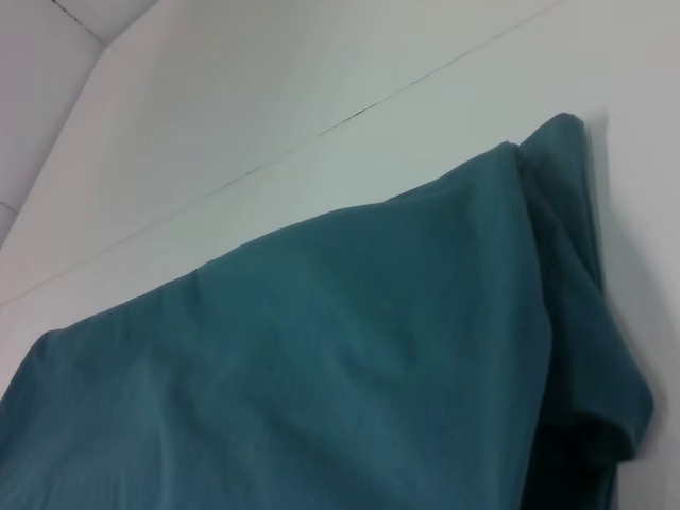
Which lies at the greater depth: point column 385, row 176 or point column 656, row 477? Answer in a sentence.
Depth comparison of point column 385, row 176 and point column 656, row 477: the farther is point column 385, row 176.
what is distance of point column 600, row 243 to the camera
Roughly is fine. Answer in a sentence.
From where the picture was taken, point column 600, row 243 is about 271 mm away.
How much is the distance from point column 385, row 176 to point column 272, row 80? Roughly is fine. Answer in a sentence.
Going straight from point column 385, row 176 to point column 272, row 80 covers 253 mm.
So how far away from us is point column 526, row 472 in this picture? Roughly is fine. Answer in a sentence.
The range from the camera to point column 526, row 472 is 234 mm.
Can you tell how far point column 386, row 175 is from the camera? Roughly is fine. Answer in a sentence.
Point column 386, row 175 is at a depth of 399 mm.
Can you tell how far point column 74, row 79 is from the camera? Roughly is fine. Answer in a sentence.
The camera is separated from point column 74, row 79 by 1164 mm.
What's the depth of point column 272, row 80 in this frame? Roughly is fine. Answer in a sentence.
Point column 272, row 80 sits 604 mm from the camera.
What's the straight distance from point column 600, row 243 over to point column 526, row 472? Roughly is fine. Answer in a sentence.
The distance of point column 600, row 243 from point column 526, row 472 is about 100 mm.
